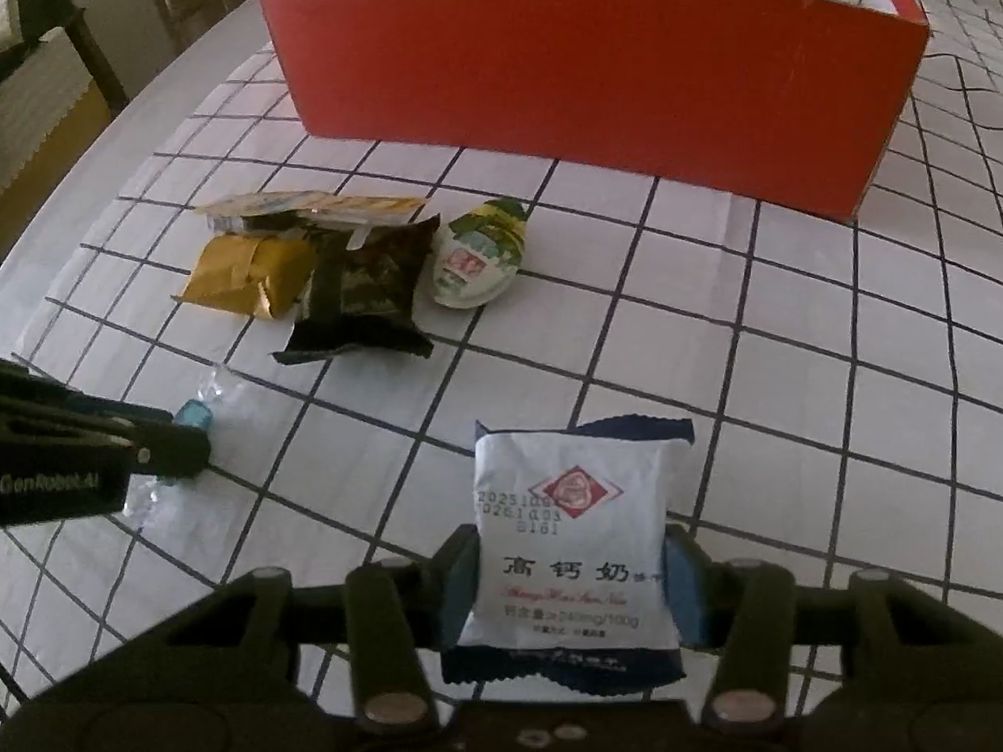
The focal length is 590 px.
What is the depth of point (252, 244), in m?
0.209
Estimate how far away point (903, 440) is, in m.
0.193
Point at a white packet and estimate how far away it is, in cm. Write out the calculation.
Pixel: (573, 541)
Edge pixels: (559, 684), (570, 430)
Apparent span = √((570 − 559)² + (684 − 430)²) = 254 px
True span ≈ 6.2 cm
Depth = focal length × true span ÷ apparent span = 590 × 6.2 ÷ 254 = 14.4 cm
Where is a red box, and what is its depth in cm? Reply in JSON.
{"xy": [585, 50], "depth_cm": 19.6}
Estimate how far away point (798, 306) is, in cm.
22.1
